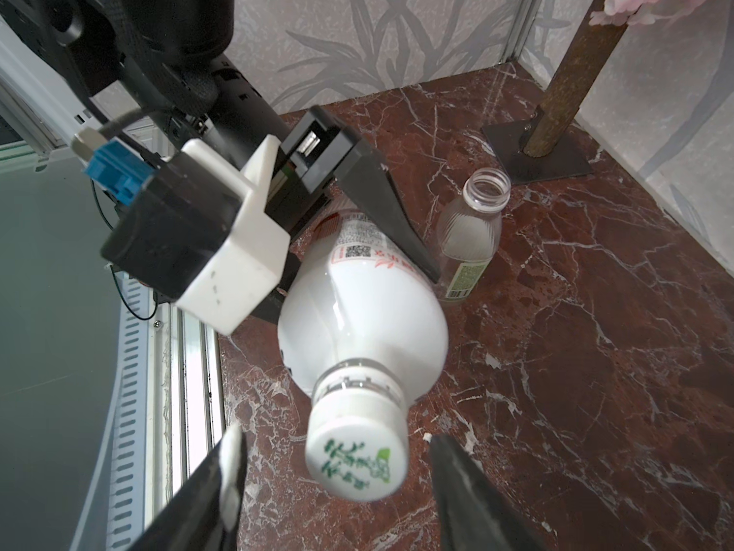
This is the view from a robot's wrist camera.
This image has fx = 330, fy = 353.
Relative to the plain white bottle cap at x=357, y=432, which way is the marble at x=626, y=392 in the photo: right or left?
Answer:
right
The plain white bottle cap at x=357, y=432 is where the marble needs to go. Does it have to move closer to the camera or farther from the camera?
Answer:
closer
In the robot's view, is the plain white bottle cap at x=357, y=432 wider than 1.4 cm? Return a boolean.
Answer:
true
